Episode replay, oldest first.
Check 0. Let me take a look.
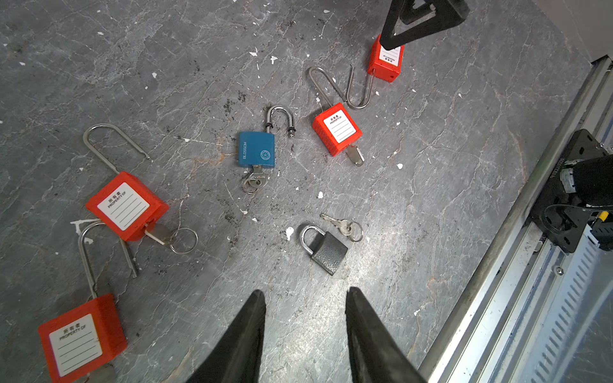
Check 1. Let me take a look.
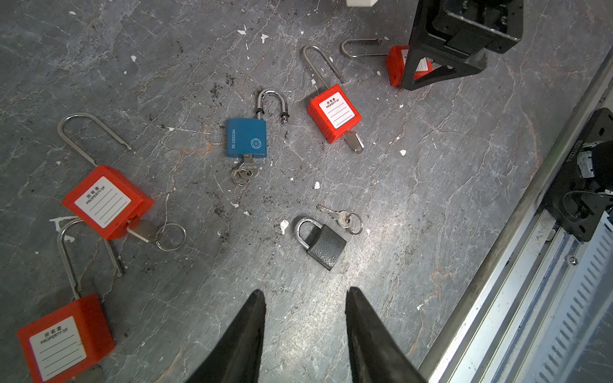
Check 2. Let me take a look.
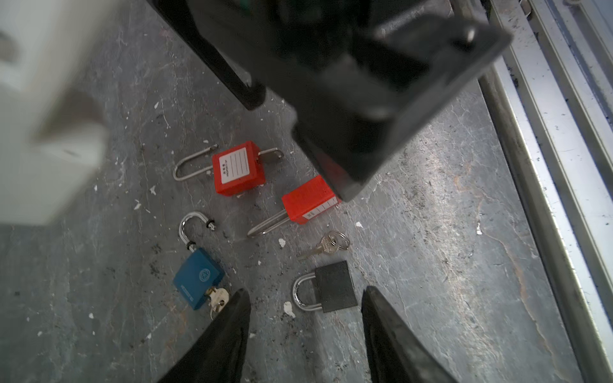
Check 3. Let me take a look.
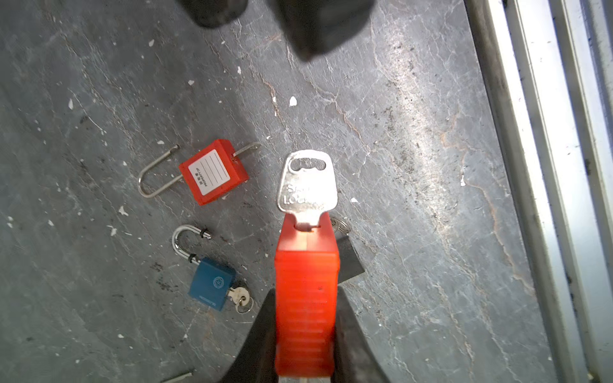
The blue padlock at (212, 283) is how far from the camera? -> 20.2 cm.
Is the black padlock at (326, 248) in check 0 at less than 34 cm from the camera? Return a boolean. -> True
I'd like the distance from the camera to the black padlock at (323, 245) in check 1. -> 20.6 cm.
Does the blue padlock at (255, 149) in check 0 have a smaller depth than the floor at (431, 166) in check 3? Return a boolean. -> False
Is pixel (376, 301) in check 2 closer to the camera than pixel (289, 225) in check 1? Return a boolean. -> True
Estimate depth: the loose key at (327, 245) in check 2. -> 18.8 cm.
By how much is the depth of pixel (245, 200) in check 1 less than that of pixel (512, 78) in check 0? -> 14.2 cm.
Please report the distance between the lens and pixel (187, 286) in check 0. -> 19.9 cm.
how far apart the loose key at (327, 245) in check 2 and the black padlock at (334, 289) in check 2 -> 3.4 cm.
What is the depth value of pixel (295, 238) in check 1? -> 21.5 cm.
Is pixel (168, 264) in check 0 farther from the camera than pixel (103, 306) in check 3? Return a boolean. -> False
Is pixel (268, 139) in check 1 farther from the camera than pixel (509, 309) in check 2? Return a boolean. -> True
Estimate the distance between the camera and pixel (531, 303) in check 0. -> 26.6 cm.
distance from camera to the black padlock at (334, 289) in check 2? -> 16.8 cm.
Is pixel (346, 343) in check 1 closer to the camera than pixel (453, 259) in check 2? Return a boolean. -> False
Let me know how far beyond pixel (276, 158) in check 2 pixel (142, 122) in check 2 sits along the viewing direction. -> 6.2 cm.
